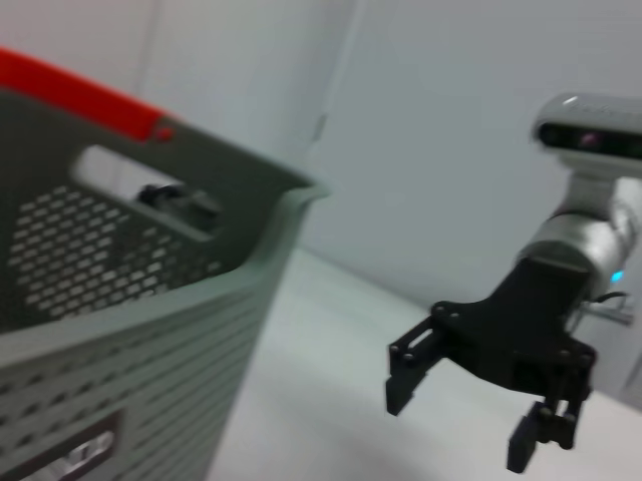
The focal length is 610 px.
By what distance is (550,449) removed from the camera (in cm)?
55.7

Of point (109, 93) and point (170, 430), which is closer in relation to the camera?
point (170, 430)

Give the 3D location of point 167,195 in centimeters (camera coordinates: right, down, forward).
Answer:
(-12.1, -4.0, 50.3)

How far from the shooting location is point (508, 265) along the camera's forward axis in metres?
0.830

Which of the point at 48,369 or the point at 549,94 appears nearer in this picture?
the point at 48,369

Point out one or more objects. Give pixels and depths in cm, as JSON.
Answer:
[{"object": "bin wall", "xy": [151, 332], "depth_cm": 20.8}]

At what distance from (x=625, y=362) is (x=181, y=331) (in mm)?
807

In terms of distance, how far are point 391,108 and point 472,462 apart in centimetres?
51.9

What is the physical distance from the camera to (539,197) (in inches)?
31.76

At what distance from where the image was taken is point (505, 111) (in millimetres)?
807

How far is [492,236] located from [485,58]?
0.236m

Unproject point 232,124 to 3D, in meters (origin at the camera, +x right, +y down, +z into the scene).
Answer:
(-0.091, -0.134, 0.687)

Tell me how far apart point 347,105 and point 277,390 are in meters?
0.509

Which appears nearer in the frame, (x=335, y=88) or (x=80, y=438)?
(x=80, y=438)

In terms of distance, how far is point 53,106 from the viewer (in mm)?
397

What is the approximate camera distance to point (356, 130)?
879mm

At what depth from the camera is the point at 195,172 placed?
14.61 inches

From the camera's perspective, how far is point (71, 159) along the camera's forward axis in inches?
15.72
